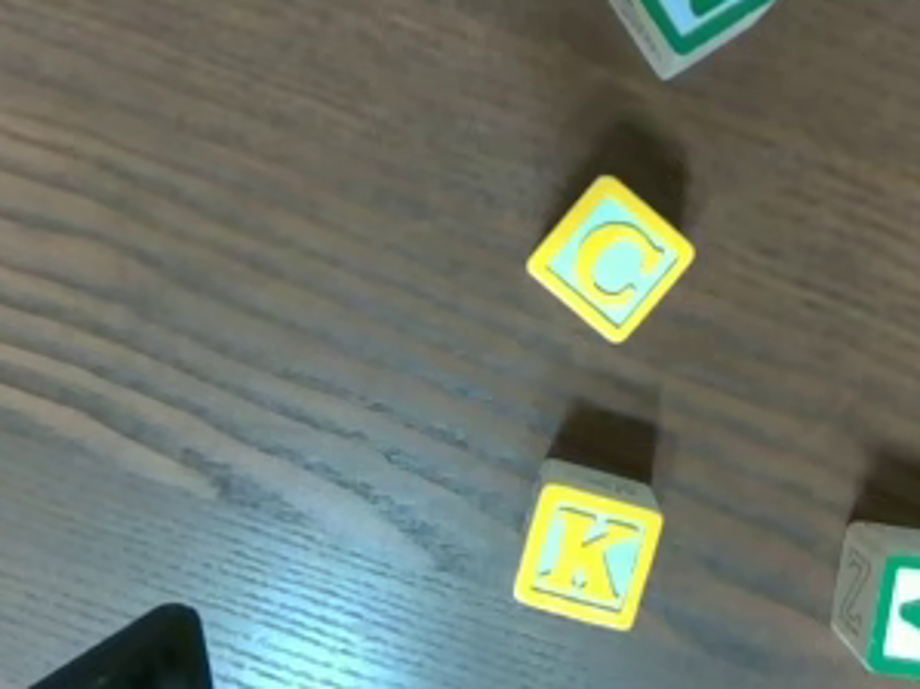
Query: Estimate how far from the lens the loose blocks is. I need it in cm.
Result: 23.7
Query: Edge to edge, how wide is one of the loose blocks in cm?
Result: 3.1
